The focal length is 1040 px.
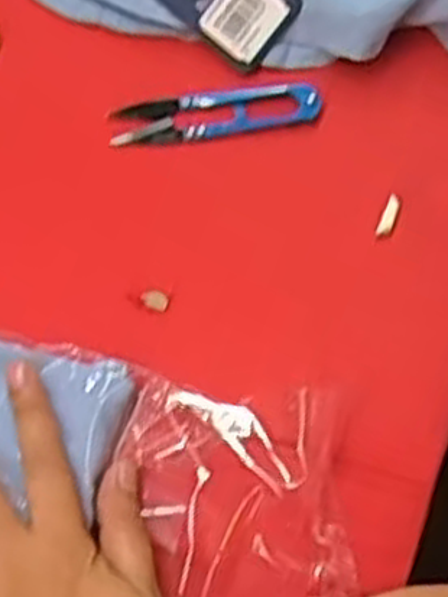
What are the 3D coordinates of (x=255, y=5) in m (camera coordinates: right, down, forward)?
(0.016, -0.145, 0.519)

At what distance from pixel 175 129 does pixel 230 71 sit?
42mm

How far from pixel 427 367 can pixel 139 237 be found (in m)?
0.153

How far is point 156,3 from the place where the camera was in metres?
0.525

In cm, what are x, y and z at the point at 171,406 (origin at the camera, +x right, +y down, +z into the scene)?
(-2.4, 5.0, 47.9)

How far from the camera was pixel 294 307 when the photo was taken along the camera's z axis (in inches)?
20.00

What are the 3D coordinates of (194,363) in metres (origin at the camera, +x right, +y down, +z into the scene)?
(-0.014, 0.032, 0.502)

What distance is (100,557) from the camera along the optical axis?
0.445 m

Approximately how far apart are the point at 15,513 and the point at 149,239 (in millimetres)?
146

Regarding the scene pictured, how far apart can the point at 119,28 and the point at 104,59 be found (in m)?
0.018

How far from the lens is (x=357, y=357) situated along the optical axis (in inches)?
19.77

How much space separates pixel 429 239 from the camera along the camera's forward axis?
20.38 inches

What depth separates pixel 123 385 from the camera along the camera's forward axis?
0.472m

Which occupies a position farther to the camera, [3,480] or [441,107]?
[441,107]

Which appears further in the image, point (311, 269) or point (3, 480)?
point (311, 269)

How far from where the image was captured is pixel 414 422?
0.495 metres

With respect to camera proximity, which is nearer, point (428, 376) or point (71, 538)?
point (71, 538)

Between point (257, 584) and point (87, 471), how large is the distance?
9.3 cm

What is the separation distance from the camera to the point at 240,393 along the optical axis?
500 millimetres

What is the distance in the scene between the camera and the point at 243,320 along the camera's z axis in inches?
19.89
